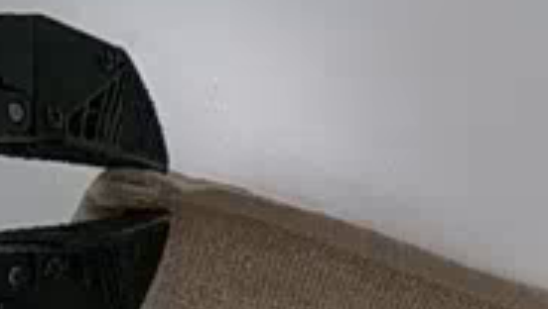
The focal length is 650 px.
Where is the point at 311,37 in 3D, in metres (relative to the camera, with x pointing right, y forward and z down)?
(0.019, 0.306, -0.055)

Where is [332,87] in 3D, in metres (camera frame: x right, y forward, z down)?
(0.027, 0.287, -0.029)

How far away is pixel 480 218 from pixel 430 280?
0.037 m

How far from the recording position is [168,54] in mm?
297

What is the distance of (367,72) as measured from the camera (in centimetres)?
29.3

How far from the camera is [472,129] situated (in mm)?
274

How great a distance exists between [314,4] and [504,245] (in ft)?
0.496

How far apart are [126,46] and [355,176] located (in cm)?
11.8

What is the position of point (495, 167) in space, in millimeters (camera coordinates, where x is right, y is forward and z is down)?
(94, 262, 5)

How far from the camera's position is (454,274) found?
0.230 m

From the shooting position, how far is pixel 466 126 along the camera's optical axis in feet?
0.902

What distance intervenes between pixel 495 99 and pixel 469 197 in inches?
2.27

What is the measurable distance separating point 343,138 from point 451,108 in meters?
0.052

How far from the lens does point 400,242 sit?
0.784 feet

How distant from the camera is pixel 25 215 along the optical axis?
249mm

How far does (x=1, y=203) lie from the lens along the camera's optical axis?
0.252 meters

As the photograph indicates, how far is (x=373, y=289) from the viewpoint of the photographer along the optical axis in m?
0.227

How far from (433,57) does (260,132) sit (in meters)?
0.092
